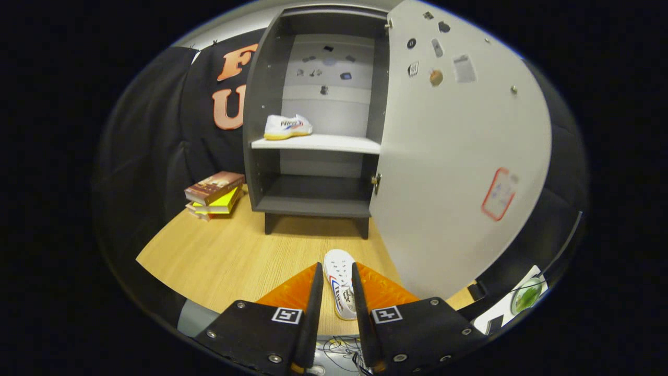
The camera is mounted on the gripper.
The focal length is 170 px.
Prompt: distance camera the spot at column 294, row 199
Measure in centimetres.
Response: 49.4 cm

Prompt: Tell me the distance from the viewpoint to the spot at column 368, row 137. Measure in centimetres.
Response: 58.4 cm

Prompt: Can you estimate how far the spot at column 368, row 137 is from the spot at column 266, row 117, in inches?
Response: 14.2 in

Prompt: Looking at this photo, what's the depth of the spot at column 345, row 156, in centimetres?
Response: 65.8 cm

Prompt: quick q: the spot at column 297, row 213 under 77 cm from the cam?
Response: Yes

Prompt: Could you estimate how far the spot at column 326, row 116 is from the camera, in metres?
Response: 0.583 m

